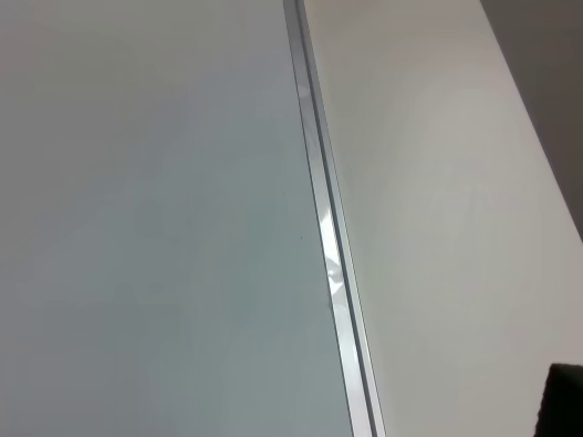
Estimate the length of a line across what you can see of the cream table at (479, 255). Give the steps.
Real size ≈ 15.7 cm
Edge pixels: (357, 279), (579, 237)
Apparent size = √((579 − 357)² + (279 − 237)²) = 226 px
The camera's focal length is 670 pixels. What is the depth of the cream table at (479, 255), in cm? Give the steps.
Depth = focal length × real size / apparent size = 670 × 15.7 / 226 = 46.5 cm
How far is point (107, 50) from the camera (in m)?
0.558
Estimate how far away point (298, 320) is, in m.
0.411
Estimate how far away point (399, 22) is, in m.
0.607
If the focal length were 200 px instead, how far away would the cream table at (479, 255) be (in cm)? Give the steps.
Depth = focal length × real size / apparent size = 200 × 15.7 / 226 = 13.9 cm
